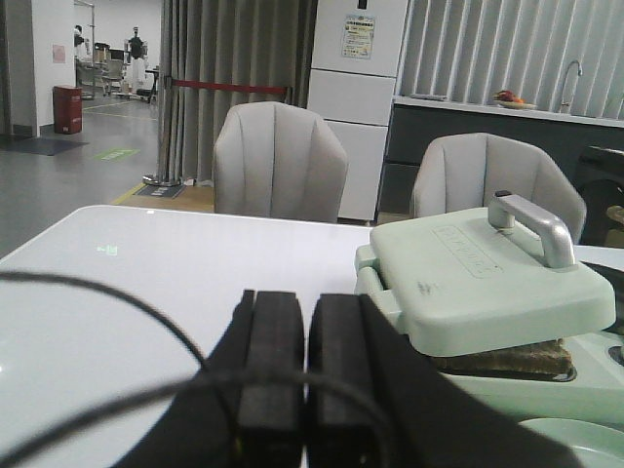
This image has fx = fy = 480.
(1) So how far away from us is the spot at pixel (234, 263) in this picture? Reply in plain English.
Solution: The depth is 69.6 centimeters.
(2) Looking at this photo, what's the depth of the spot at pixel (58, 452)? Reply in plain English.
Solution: 33.8 centimeters from the camera.
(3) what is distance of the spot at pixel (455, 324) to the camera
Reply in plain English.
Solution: Approximately 37.3 centimeters.
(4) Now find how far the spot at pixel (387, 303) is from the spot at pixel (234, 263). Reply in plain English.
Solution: My estimate is 32.3 centimeters.
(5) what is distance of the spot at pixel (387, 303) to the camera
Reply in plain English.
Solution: I'd say 42.8 centimeters.
